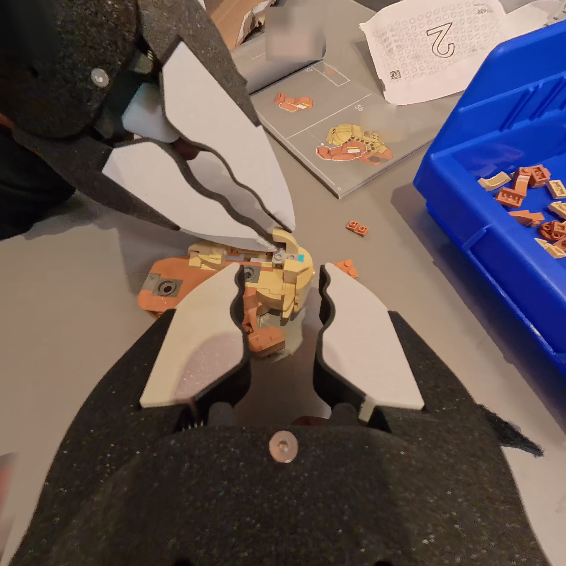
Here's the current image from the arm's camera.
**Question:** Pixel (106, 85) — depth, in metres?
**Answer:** The camera is 0.095 m from pixel (106, 85).

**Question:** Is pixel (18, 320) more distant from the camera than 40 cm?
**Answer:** no

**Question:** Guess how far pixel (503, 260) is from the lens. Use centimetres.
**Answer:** The depth is 13.6 cm.

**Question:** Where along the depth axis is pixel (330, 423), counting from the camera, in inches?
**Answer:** About 2.3 in from the camera.

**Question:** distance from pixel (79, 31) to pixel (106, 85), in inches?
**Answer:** They're about 0.6 in apart.

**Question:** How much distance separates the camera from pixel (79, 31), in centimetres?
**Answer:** Its depth is about 8.7 cm.

